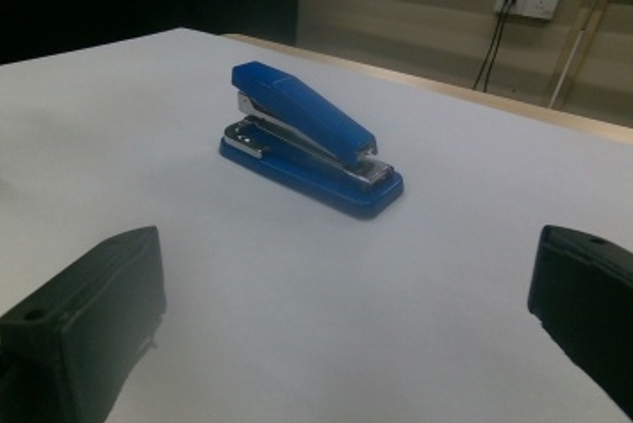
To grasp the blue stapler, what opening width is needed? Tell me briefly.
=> Best guess: 0.057 meters.
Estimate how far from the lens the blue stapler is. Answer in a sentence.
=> The camera is 0.255 meters from the blue stapler.
